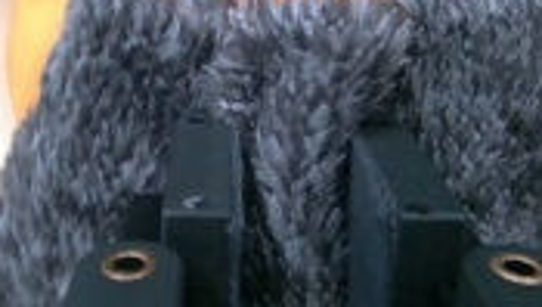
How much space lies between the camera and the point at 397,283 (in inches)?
2.95

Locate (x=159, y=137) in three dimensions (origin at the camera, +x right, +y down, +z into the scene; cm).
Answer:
(-1.5, -0.2, 9.1)

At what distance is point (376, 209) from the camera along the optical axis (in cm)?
7.9

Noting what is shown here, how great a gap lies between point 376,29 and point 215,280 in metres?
0.039

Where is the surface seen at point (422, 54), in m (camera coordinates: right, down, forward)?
(0.020, -0.014, 0.093)

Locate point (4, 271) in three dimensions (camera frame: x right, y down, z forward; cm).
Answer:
(-3.7, 1.7, 9.3)

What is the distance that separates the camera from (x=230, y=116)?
3.60 inches

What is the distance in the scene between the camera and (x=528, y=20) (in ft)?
0.308

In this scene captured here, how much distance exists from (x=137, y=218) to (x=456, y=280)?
3.8cm

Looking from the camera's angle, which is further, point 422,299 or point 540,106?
point 540,106

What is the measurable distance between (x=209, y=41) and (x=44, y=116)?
25mm

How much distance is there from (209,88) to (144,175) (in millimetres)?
15

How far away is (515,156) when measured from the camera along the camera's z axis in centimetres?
9.9

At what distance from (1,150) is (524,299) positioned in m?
0.206

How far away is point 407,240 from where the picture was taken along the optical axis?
0.073 m

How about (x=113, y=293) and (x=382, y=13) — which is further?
(x=382, y=13)

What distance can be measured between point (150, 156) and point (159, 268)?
0.085ft

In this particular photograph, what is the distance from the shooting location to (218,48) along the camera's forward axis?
91 millimetres

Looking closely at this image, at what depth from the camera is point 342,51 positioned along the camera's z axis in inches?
3.49

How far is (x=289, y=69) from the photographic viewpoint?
89 millimetres

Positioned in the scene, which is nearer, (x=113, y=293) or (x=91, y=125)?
(x=113, y=293)
